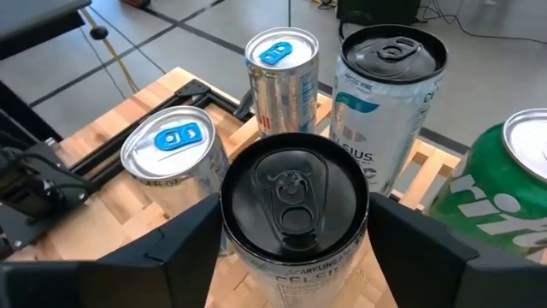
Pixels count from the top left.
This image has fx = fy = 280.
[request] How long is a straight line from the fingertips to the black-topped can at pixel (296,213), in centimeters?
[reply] 1.8
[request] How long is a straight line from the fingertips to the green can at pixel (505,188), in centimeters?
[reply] 11.7
